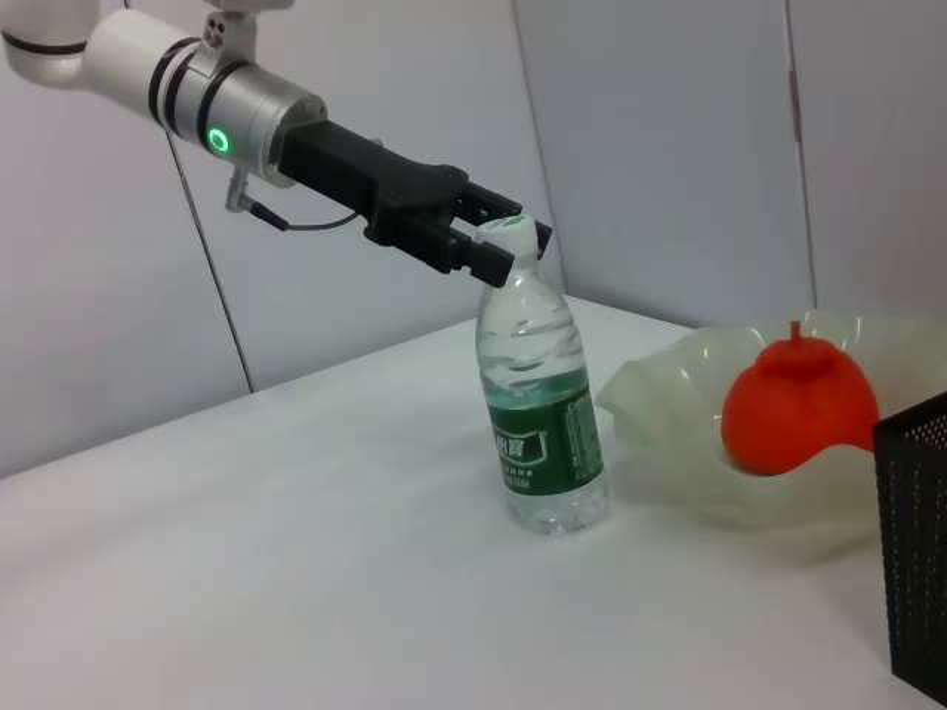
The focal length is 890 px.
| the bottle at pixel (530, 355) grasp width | 0.06 m |
